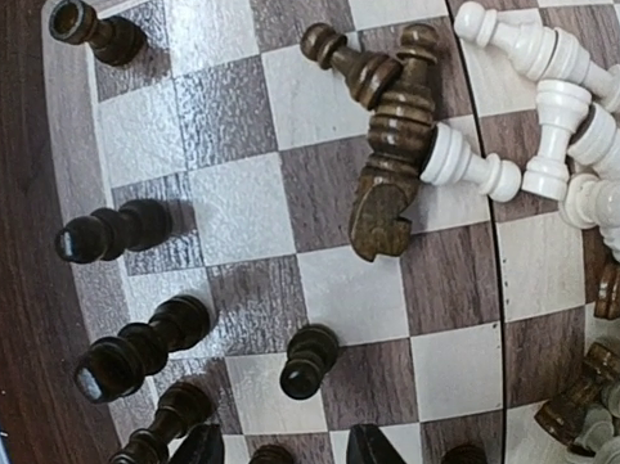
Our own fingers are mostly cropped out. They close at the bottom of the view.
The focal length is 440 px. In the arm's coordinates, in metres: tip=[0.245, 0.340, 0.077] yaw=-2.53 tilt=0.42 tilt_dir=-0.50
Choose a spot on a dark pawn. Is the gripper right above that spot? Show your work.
Dark pawn: at (313, 346)
Going straight down, the gripper lands at: (308, 380)
Offset right in the image ≈ 0.002 m
Offset up in the image ≈ 0.015 m
Image right, in the arm's axes = (cos(yaw), sin(yaw)) = (cos(-2.53), sin(-2.53)) = (-0.819, -0.574)
Image up, in the arm's axes = (-sin(yaw), cos(yaw)) = (0.574, -0.819)
Move = offset right · image right + offset up · image up = 0.002 · (-0.819, -0.574) + 0.015 · (0.574, -0.819) = (0.007, -0.013) m
Target = tip + move = (0.245, 0.340) + (0.007, -0.013) = (0.252, 0.327) m
Distance to move = √(0.007² + (-0.013)²) = 0.015 m
Lined up (within 0.02 m)? 0.015 < 0.02, so yes
